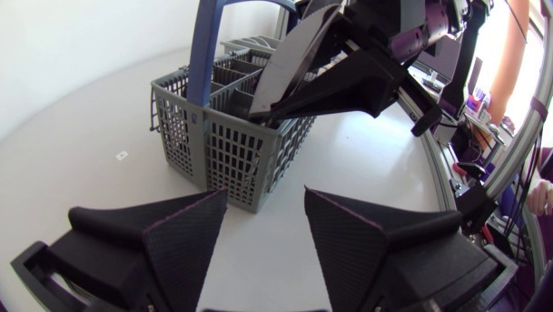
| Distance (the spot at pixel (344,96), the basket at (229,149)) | 11 cm |
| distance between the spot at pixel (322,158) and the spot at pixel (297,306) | 23 cm |
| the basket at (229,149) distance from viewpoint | 18 cm |
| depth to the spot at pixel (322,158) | 33 cm |
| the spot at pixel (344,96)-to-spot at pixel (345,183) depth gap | 16 cm |
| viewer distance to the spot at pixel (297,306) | 16 cm |
